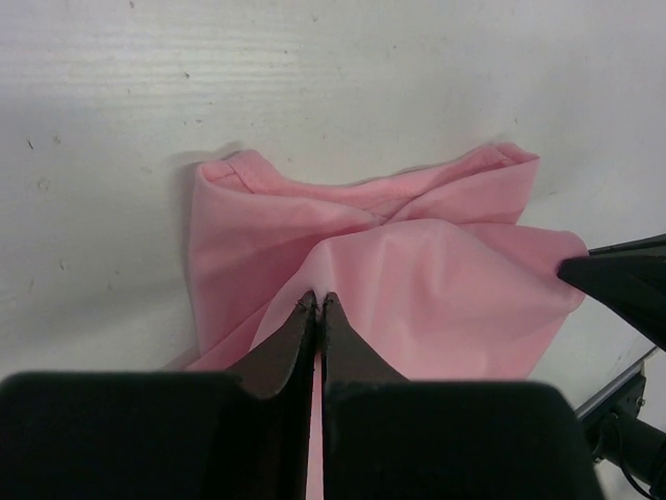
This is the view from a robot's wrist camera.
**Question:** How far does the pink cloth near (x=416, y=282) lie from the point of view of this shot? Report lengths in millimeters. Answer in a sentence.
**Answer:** The depth of the pink cloth near (x=416, y=282) is 212 millimeters.

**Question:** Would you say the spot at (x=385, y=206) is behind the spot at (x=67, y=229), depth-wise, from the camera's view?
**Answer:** yes

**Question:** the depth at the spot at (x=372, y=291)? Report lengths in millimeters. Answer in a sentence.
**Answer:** The spot at (x=372, y=291) sits 196 millimeters from the camera.

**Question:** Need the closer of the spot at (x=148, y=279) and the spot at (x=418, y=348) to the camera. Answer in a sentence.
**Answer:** Of the spot at (x=148, y=279) and the spot at (x=418, y=348), the lower depth value goes to the spot at (x=148, y=279).

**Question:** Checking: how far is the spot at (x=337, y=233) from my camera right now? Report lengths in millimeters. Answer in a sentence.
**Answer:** In camera coordinates, the spot at (x=337, y=233) has a depth of 207 millimeters.

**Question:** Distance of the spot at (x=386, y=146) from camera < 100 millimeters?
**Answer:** no

